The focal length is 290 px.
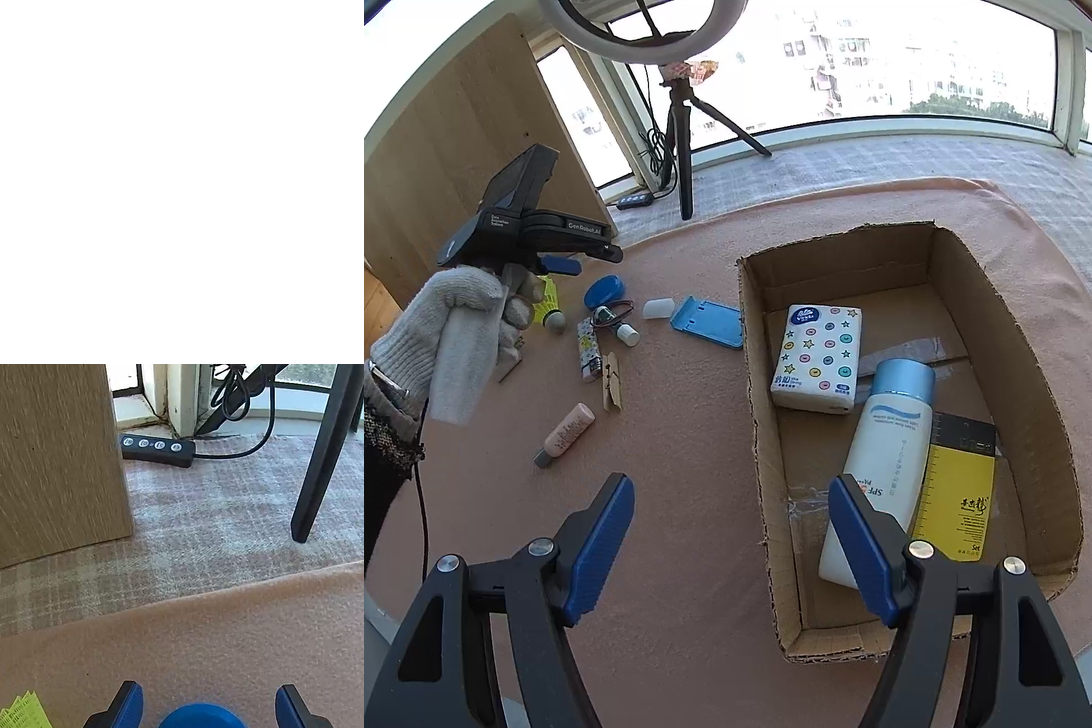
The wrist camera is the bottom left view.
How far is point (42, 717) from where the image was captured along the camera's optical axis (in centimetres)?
11.3

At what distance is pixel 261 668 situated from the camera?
146mm

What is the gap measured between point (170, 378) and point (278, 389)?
0.133 m

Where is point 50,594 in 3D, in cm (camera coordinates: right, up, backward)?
(-8.7, -2.8, -17.6)

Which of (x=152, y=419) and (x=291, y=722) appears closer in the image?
(x=291, y=722)

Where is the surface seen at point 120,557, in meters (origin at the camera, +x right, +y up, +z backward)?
(-0.040, -0.007, -0.189)

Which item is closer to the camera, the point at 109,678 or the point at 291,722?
the point at 291,722

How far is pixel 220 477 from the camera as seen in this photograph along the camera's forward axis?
0.228 meters

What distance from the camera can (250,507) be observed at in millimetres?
211

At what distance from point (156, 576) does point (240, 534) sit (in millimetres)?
64

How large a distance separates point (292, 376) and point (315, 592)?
25.3 cm

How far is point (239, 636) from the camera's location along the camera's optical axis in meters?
0.157

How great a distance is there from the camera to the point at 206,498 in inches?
8.47

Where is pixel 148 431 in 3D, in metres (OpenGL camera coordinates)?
(-0.032, 0.108, -0.256)

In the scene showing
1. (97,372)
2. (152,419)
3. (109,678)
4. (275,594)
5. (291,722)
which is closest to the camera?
(291,722)

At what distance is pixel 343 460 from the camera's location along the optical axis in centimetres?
25.0

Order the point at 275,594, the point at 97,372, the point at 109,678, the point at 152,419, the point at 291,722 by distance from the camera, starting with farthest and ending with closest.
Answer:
the point at 152,419 > the point at 275,594 > the point at 109,678 > the point at 97,372 > the point at 291,722

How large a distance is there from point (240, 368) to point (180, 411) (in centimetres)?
6.7

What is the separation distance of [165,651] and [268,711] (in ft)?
0.218

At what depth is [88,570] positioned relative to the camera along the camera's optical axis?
18.5cm

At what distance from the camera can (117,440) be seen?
0.147 meters

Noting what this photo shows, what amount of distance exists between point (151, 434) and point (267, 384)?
0.109 metres

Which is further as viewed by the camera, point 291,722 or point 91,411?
point 91,411
